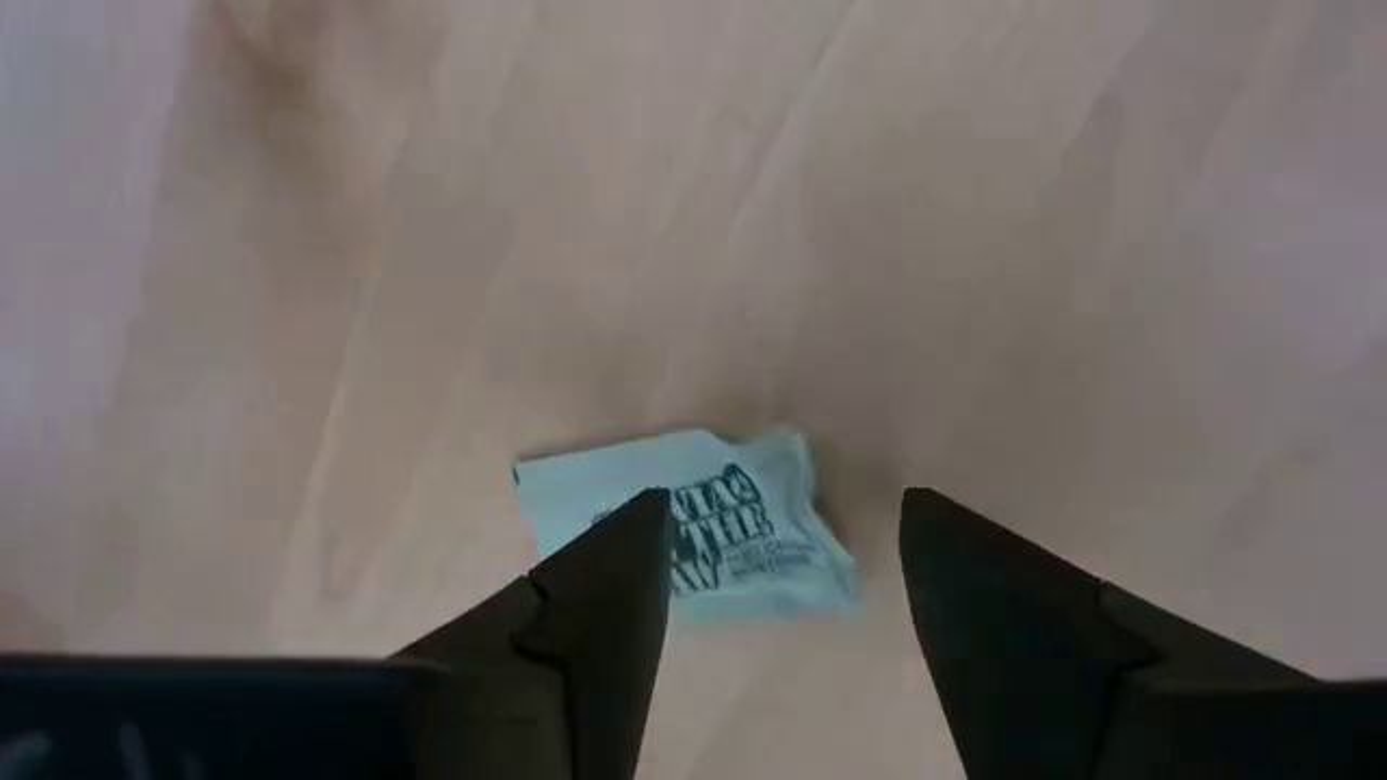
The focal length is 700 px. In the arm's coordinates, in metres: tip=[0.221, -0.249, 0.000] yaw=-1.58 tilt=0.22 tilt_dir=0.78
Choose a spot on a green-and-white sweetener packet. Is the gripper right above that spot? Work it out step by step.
Green-and-white sweetener packet: pixel (727, 544)
Spot straight below the gripper: (769, 499)
Gap right in the picture ≈ -0.008 m
Gap up in the picture ≈ -0.009 m
Picture right, in the arm's axes = (cos(yaw), sin(yaw)) = (cos(-1.58), sin(-1.58)) = (-0.009, -1.000)
Picture up, in the arm's axes = (-sin(yaw), cos(yaw)) = (1.000, -0.009)
Move = gap right × picture right + gap up × picture up = -0.008 × (-0.009, -1.000) + (-0.009) × (1.000, -0.009) = (-0.009, 0.008) m
New position = tip + move = (0.221, -0.249) + (-0.009, 0.008) = (0.212, -0.241) m
Length of the move = √((-0.009)² + 0.008²) = 0.012 m
Lined up (within 0.02 m)? 0.012 < 0.02, so yes
